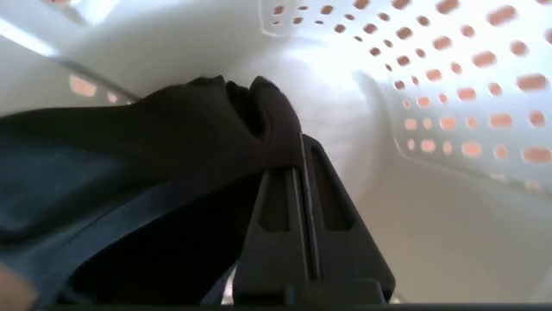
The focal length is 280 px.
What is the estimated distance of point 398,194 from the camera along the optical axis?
43.4 centimetres

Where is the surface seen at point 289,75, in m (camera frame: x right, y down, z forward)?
(0.020, -0.131, 0.453)

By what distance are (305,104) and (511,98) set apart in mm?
264

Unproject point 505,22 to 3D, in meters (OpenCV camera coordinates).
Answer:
(0.208, -0.122, 0.253)

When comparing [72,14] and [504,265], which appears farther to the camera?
[504,265]

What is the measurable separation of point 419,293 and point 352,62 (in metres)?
0.33

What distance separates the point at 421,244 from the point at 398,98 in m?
0.22

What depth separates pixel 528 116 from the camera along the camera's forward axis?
0.27 metres

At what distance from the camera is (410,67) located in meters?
0.38

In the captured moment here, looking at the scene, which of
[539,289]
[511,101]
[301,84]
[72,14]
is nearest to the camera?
[72,14]

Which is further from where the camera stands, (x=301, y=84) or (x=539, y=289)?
(x=301, y=84)

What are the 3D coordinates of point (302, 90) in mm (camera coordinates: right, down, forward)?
(42, -108, 458)

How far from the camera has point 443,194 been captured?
1.192ft

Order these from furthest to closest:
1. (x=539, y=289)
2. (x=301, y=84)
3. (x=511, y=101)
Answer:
1. (x=301, y=84)
2. (x=511, y=101)
3. (x=539, y=289)

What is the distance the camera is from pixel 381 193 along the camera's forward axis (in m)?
0.47

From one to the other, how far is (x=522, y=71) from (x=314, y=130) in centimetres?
27.5

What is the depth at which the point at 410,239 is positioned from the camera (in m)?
0.37

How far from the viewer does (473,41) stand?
0.29 m

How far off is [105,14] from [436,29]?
0.32 meters

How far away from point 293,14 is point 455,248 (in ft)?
1.13

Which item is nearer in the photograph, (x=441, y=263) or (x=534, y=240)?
(x=534, y=240)

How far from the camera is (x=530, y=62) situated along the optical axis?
256 mm

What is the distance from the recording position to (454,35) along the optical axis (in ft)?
0.98
